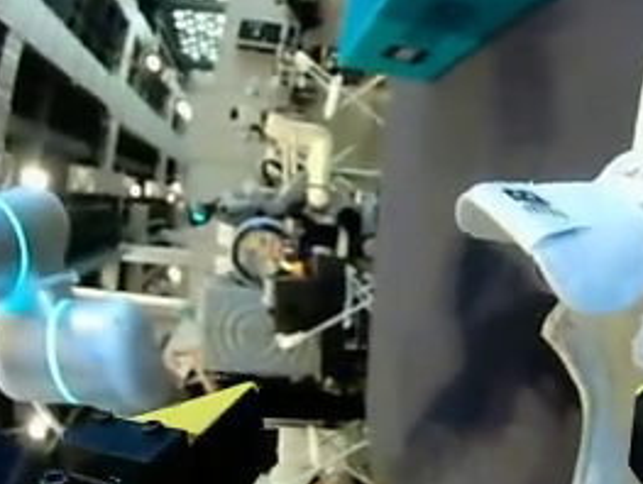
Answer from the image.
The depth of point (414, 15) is 51.8 cm.
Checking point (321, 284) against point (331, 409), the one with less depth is point (321, 284).
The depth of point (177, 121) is 720.7 cm.
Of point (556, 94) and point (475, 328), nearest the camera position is point (556, 94).
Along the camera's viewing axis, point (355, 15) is 69.8 cm out.
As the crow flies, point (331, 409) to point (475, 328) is 355.4 cm.
